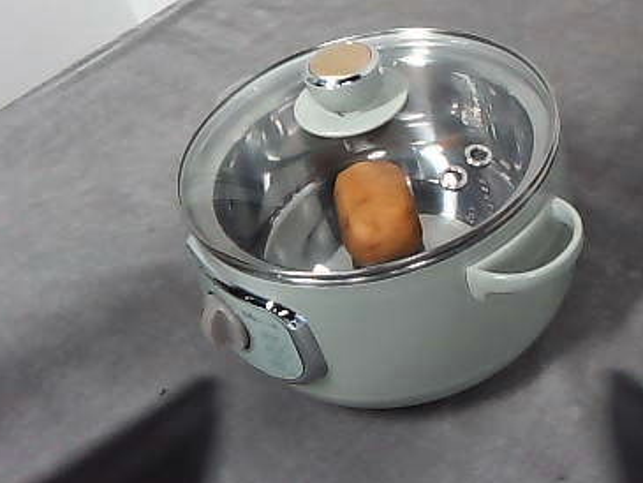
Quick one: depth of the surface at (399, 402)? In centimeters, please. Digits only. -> 47.6
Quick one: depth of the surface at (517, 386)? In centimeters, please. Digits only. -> 49.5
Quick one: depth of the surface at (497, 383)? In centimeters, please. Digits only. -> 50.1
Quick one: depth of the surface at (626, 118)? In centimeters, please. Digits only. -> 64.7
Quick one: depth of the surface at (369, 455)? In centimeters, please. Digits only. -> 49.1
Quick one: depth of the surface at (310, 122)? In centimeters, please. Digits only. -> 46.8
